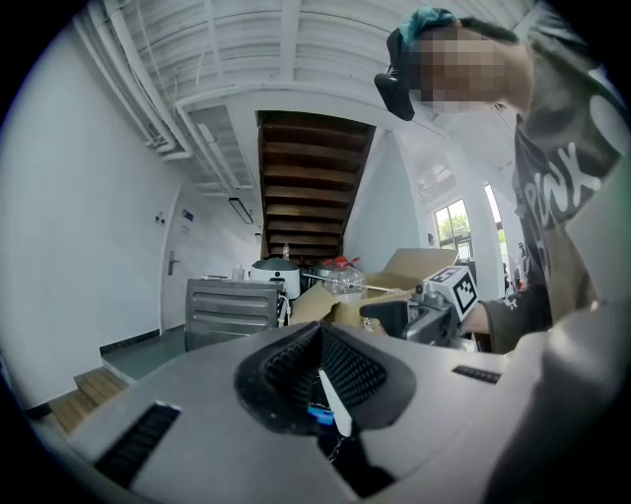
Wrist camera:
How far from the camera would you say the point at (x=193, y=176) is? Approximately 193.9 cm.
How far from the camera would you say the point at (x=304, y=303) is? Approximately 85.4 cm.
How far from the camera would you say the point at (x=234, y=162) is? Approximately 201.0 cm.
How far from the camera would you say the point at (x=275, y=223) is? Approximately 225.6 cm.
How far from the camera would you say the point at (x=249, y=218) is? Approximately 334.5 cm.
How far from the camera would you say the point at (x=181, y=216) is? Approximately 184.2 cm.
